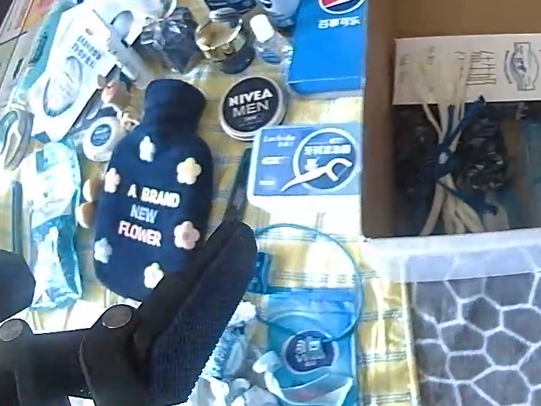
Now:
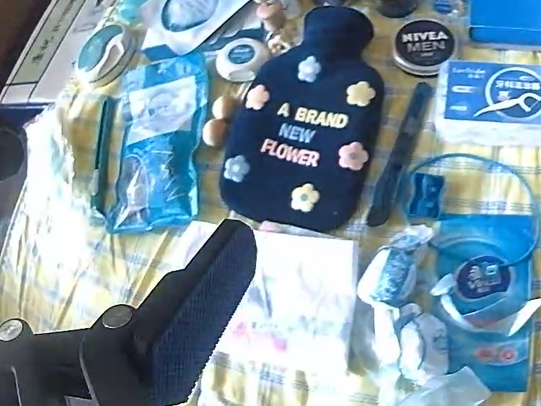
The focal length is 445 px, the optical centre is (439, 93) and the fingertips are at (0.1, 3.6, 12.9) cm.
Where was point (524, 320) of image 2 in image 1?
[343, 398]
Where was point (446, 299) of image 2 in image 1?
[269, 375]
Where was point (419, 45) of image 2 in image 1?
[244, 109]
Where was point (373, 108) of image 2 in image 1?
[201, 184]
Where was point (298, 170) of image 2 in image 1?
[147, 249]
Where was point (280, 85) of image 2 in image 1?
[127, 167]
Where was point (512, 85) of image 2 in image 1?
[321, 151]
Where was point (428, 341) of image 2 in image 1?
out of view
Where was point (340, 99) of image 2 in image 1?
[172, 178]
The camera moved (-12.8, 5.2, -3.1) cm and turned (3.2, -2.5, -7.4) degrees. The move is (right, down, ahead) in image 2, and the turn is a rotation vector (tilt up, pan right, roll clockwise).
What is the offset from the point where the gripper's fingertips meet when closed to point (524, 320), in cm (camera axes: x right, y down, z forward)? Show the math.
In image 1: (343, 398)
Lens distortion: too large to triangulate
Depth ~ 24.8 cm
Right of the camera ~ 5.3 cm
Down from the camera ~ 14.1 cm
From the fingertips = (right, down, depth) - fingertips = (5.3, 14.1, 24.8) - (0.1, 3.6, 12.9) = (5.2, 10.5, 11.9) cm
Between the fingers? no
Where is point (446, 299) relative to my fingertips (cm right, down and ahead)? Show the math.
In image 1: (269, 375)
Lens distortion: too large to triangulate
Depth ~ 25.3 cm
Right of the camera ~ 0.4 cm
Down from the camera ~ 12.6 cm
From the fingertips = (right, down, depth) - fingertips = (0.4, 12.6, 25.3) - (0.1, 3.6, 12.9) = (0.3, 9.0, 12.4) cm
Between the fingers? no
